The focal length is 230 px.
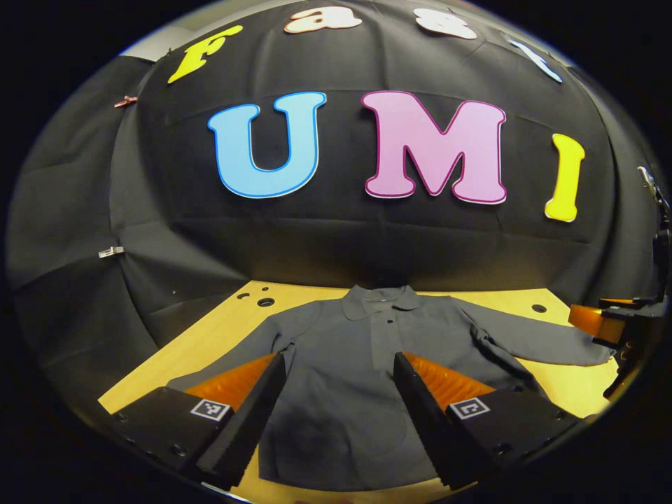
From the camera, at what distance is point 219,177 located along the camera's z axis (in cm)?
54.6

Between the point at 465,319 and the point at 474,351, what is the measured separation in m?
0.123

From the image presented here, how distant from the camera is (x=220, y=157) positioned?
512mm

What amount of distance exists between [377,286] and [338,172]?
15.41 inches

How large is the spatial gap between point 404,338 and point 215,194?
665 mm

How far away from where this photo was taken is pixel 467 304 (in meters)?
0.515

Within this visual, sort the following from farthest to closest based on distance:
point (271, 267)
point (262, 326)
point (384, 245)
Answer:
point (271, 267), point (384, 245), point (262, 326)

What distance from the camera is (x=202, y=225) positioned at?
641mm

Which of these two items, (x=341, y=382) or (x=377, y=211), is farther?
(x=377, y=211)

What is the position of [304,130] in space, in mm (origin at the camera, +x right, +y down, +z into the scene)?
(-73, -324, 452)

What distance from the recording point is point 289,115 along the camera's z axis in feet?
1.437

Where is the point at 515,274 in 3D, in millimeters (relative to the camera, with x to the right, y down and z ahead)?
(554, 74, 526)

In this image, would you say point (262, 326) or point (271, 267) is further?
point (271, 267)

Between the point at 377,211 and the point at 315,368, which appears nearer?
the point at 315,368

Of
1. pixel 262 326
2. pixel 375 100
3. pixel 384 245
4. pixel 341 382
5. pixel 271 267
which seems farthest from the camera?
pixel 271 267

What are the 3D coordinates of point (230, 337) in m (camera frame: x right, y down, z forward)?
(-0.254, 0.232, 0.459)

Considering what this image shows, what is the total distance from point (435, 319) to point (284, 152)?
59.2cm

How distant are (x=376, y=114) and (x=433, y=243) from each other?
381mm

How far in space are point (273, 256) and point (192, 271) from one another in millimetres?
343

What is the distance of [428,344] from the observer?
0.407 meters

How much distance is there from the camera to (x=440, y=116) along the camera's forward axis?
0.369 m

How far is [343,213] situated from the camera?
1.773ft

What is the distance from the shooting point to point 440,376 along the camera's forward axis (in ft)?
0.335
